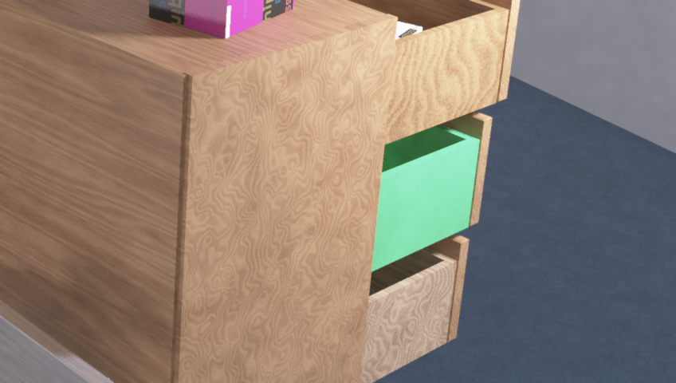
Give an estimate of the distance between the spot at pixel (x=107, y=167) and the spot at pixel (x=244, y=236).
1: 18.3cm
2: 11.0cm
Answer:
2
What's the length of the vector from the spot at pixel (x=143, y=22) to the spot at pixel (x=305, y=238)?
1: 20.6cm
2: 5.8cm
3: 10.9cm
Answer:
1
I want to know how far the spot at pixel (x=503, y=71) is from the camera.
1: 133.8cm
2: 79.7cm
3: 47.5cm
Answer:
1
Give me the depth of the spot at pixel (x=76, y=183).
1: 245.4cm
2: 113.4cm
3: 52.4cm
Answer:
2
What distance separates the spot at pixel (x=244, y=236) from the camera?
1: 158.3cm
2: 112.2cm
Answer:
2
